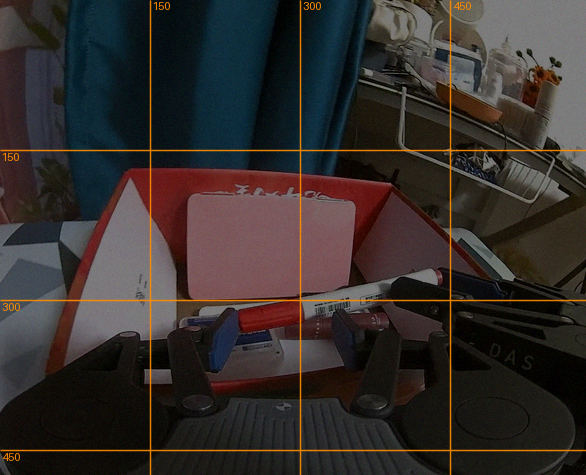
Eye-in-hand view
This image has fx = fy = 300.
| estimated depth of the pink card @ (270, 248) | 30.2 cm |
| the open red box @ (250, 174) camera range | 29.4 cm |
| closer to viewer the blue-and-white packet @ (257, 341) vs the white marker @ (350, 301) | the white marker |
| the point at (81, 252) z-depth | 32.1 cm |
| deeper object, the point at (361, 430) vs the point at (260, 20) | the point at (260, 20) |
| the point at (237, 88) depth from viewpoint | 31.4 cm |
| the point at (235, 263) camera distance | 29.3 cm |
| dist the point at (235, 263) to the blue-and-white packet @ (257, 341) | 9.6 cm |
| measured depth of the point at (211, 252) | 28.4 cm |
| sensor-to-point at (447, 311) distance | 13.6 cm |
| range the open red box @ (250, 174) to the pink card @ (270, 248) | 7.7 cm |
